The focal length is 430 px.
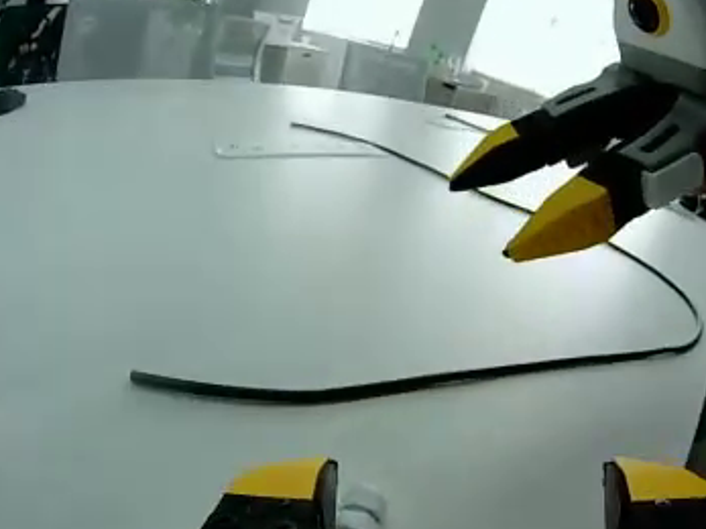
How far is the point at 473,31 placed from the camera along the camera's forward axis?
2.967 meters

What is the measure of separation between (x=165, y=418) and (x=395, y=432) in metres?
0.124

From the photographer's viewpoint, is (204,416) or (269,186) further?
(269,186)

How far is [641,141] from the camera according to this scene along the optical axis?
0.520 feet

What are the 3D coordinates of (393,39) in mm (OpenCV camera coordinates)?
(277, -2118, 3676)

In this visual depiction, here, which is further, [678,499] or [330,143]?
[330,143]

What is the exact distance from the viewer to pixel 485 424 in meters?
0.236

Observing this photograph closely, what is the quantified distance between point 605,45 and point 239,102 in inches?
97.09

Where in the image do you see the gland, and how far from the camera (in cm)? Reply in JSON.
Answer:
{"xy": [359, 523], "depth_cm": 15.5}

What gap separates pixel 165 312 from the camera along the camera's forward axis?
0.268 m

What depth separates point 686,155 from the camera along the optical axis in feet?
0.466

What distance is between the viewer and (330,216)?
0.452 meters

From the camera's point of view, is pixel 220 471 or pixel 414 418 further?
pixel 414 418

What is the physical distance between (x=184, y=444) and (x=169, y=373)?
49 millimetres

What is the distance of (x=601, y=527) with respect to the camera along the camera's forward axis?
171 mm

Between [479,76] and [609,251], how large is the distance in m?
2.852

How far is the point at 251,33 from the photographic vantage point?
3.305 meters

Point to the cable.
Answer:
(422, 383)

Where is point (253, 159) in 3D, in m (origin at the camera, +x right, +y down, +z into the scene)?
(-0.138, -0.137, 0.556)
